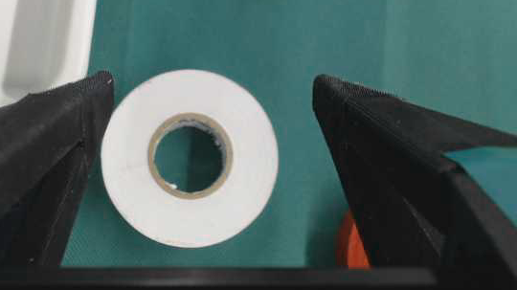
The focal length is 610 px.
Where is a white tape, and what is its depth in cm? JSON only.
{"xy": [240, 152], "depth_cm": 26.2}
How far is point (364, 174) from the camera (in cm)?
13.7
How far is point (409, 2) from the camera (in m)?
0.31
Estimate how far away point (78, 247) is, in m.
0.26
